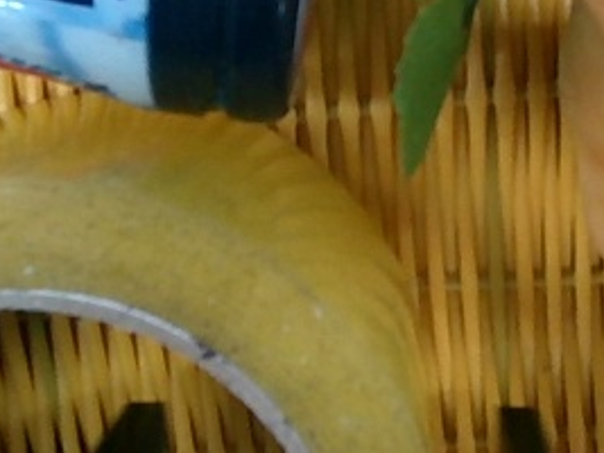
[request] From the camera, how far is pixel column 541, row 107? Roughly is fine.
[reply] 150 millimeters.
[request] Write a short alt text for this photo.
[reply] A close-up of several objects lying on a woven, straw-coloured surface.
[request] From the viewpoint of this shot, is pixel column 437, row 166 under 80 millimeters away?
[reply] Nope.
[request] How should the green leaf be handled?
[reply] Gently, so it doesn't tear or crumple.
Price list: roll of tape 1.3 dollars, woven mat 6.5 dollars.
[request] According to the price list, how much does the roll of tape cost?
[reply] The roll of tape costs 1.3 dollars.
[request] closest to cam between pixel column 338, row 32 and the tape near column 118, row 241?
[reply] The tape near column 118, row 241.
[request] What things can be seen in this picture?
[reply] There is a yellow ring that looks like a roll of tape, part of a blue and white container with a dark end, a green leaf and a woven surface.
